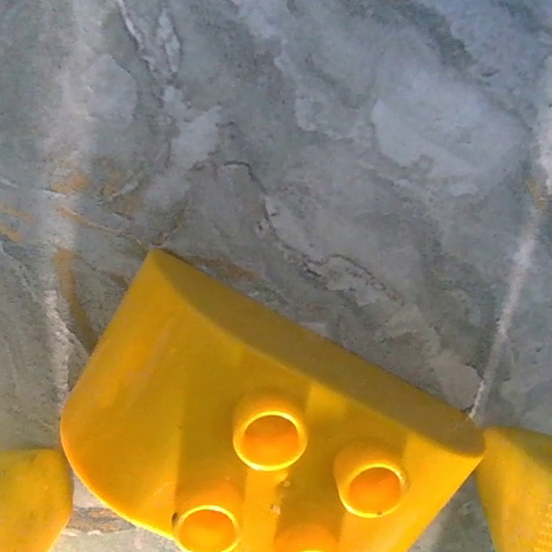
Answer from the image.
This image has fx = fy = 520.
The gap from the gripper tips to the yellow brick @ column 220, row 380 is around 0.032 metres.
